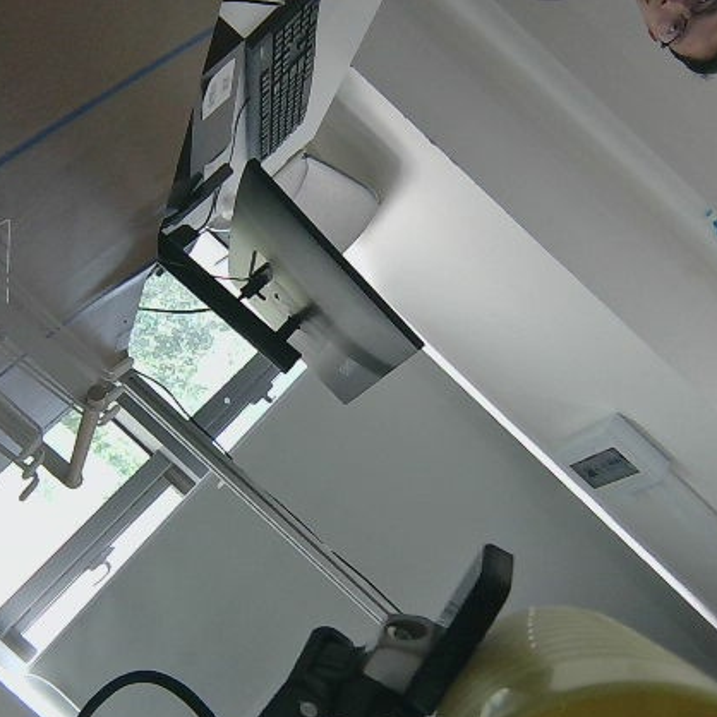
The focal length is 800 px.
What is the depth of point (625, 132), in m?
2.286
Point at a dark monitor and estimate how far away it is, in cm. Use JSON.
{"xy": [304, 289], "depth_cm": 111.9}
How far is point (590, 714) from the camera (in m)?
0.217
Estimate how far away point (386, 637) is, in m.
0.221
